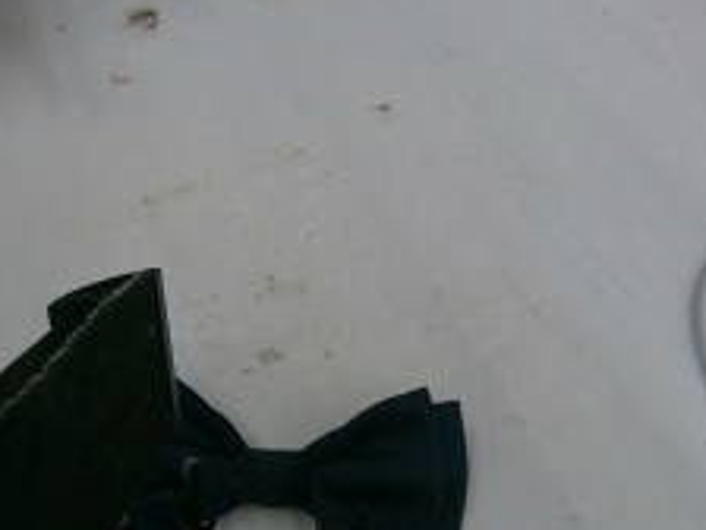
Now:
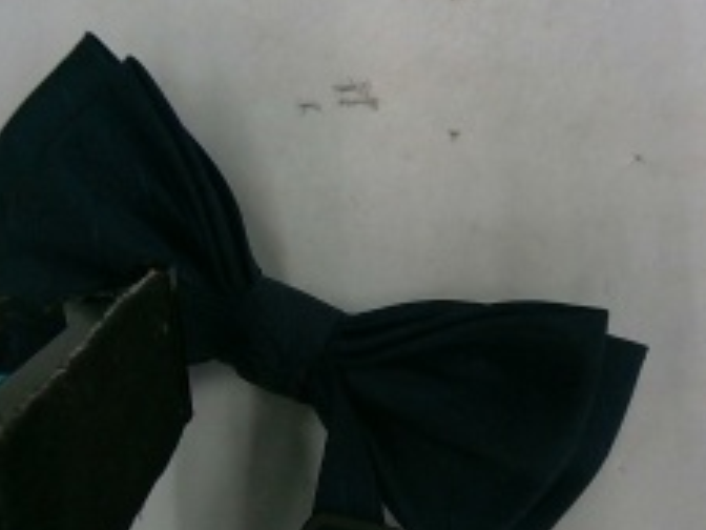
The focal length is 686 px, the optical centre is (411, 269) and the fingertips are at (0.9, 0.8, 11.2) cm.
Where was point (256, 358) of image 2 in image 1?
[263, 495]
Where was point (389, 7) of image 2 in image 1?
[270, 310]
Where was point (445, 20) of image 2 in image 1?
[301, 305]
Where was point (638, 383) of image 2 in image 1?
[464, 421]
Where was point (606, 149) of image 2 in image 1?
[409, 330]
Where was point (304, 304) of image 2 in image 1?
[279, 458]
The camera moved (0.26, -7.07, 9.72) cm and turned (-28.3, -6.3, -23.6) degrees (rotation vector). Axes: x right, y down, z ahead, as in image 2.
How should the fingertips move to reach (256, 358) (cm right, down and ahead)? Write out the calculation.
Same point in image 1: (263, 495)
Lens distortion: small
With the camera's turn undone = (263, 495) rotated by (28.3, 6.3, 23.6) degrees = (336, 95)
Parallax in y = 95 − 358 = -263 px
Pixels from centre = 95 − 269 = -174 px
Depth = (focal length × move down − pixels from centre × move ahead) / parallax = (686 × (-7.07) − (-174) × 9.72) / (-263) = (-4850.02 − (-1691.28)) / (-263) = -3158.74 / (-263) = 12.0 cm
Right of the camera = (x − centre x) × depth / focal length = (256 − 411) × 12.0 / 686 = -2.7 cm
Down from the camera = (y − centre y) × depth / focal length = (358 − 269) × 12.0 / 686 = 1.6 cm
Offset = (right, down, depth) − fingertips = (-2.7, 1.6, 12.0) − (0.9, 0.8, 11.2) = (-3.6, 0.8, 0.8) cm
If I closed now, would that point be between the fingertips? maybe
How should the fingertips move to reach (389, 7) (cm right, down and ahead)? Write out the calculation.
Same point in image 1: (270, 310)
Lens distortion: small
With the camera's turn undone = (270, 310) rotated by (28.3, 6.3, 23.6) degrees = (405, -90)
Parallax in y = -90 − 7 = -97 px
Pixels from centre = -90 − 269 = -359 px
Depth = (focal length × move down − pixels from centre × move ahead) / parallax = (686 × (-7.07) − (-359) × 9.72) / (-97) = (-4850.02 − (-3489.48)) / (-97) = -1360.54 / (-97) = 14.0 cm
Right of the camera = (x − centre x) × depth / focal length = (389 − 411) × 14.0 / 686 = -0.4 cm
Down from the camera = (y − centre y) × depth / focal length = (7 − 269) × 14.0 / 686 = -5.3 cm
Offset = (right, down, depth) − fingertips = (-0.4, -5.3, 14.0) − (0.9, 0.8, 11.2) = (-1.3, -6.1, 2.8) cm
If I closed now, would that point be between the fingertips? no
